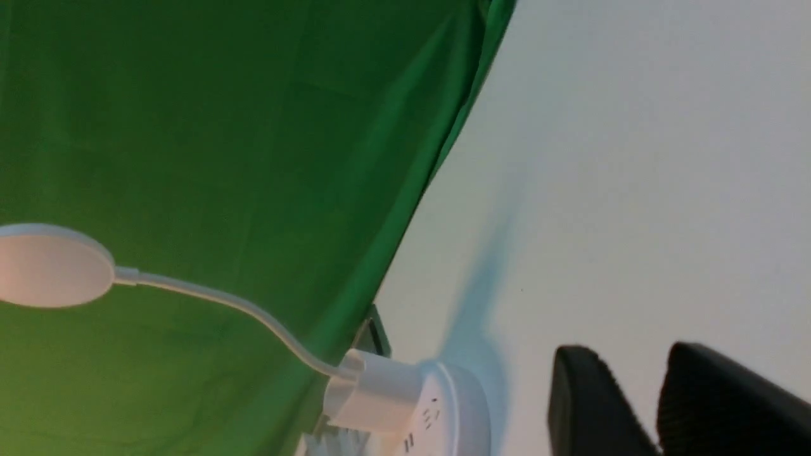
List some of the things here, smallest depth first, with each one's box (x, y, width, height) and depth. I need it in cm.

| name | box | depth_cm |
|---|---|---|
| white desk lamp | [0, 224, 490, 232] | 42.5 |
| green curtain | [0, 0, 514, 456] | 61.6 |

